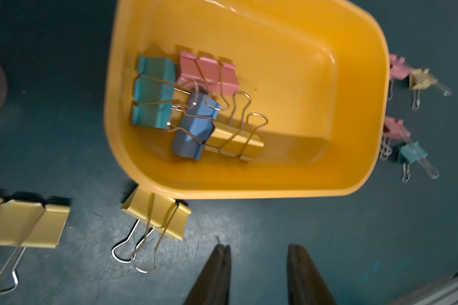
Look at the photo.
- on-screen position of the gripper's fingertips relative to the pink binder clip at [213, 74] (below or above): Below
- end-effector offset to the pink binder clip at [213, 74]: Left by 4cm, up by 3cm, forward by 14cm
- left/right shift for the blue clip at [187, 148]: Left by 6cm
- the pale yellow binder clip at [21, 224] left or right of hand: Left
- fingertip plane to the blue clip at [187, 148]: 10cm
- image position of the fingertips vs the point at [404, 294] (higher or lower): Higher
